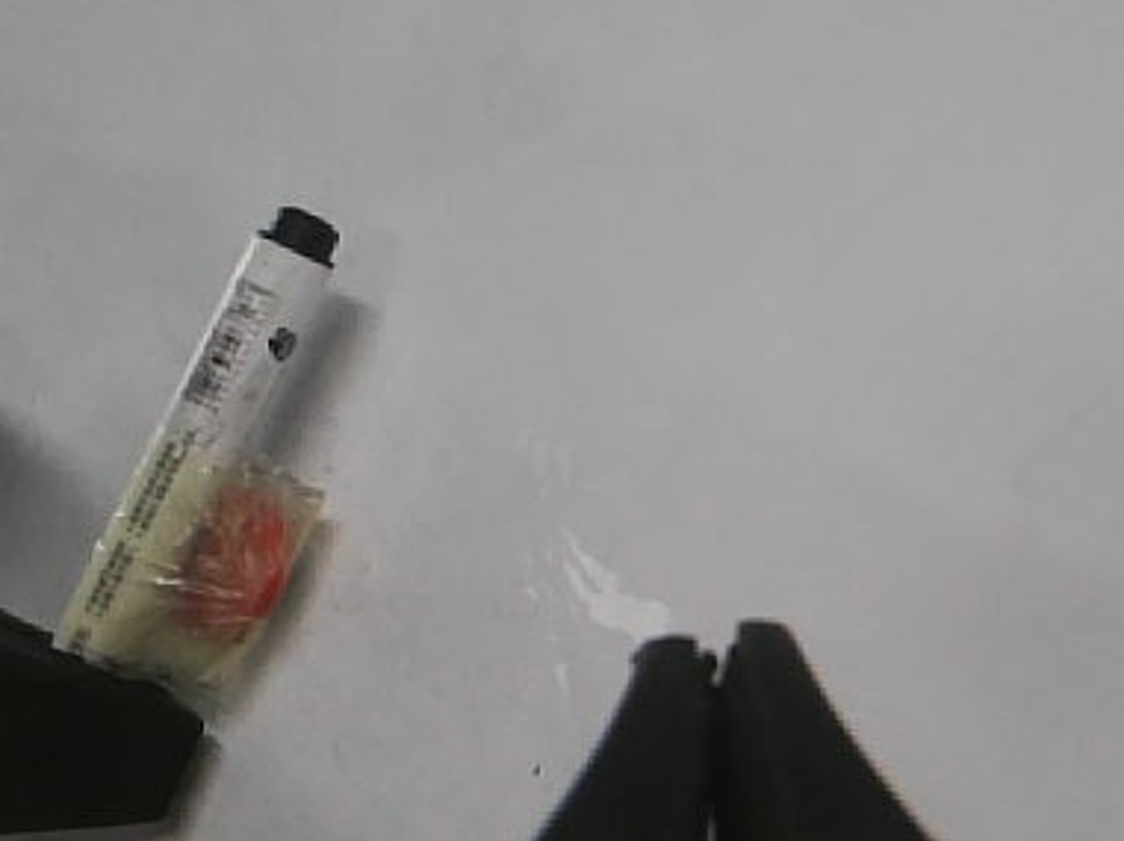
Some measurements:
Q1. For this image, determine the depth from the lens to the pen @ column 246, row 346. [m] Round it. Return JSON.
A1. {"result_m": 0.30}

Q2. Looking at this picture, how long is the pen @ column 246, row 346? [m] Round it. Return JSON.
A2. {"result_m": 0.10}

